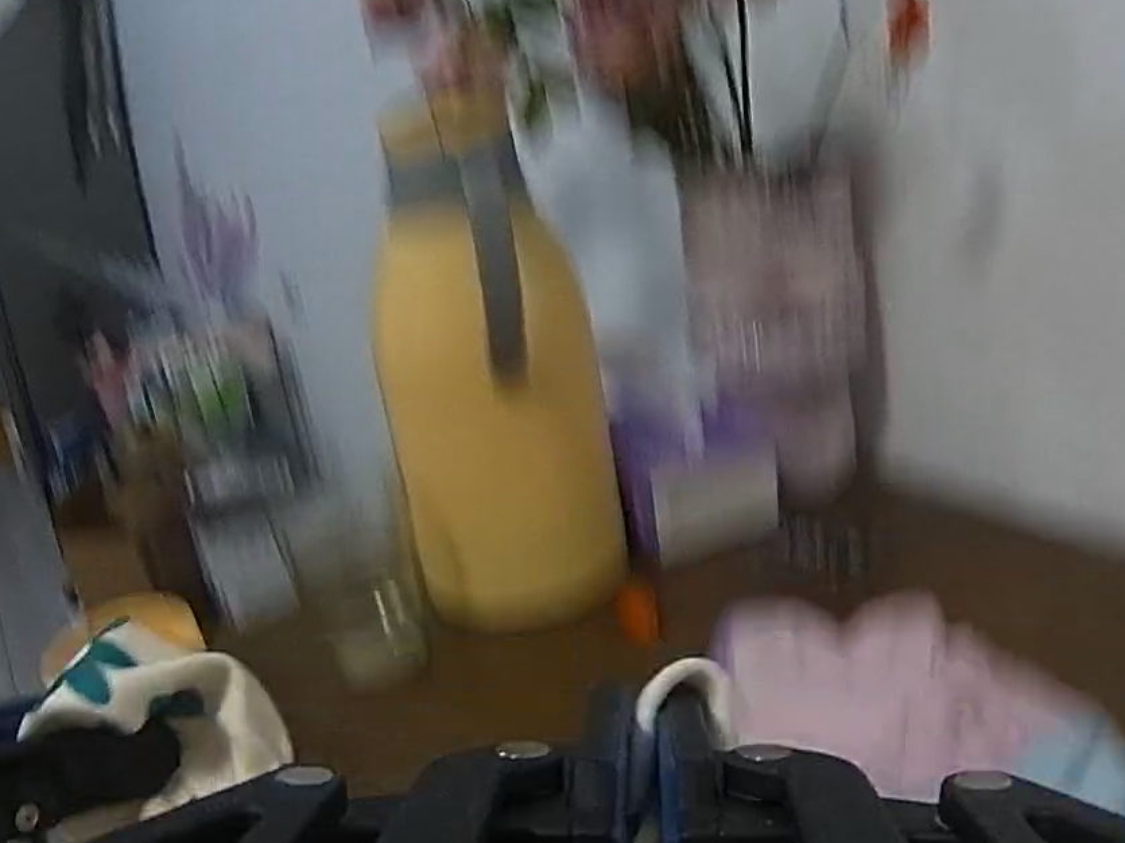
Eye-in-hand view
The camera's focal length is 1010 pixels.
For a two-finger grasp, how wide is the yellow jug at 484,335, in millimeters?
Approximately 133 millimeters
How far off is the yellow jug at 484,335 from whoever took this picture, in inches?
Approximately 21.7 inches
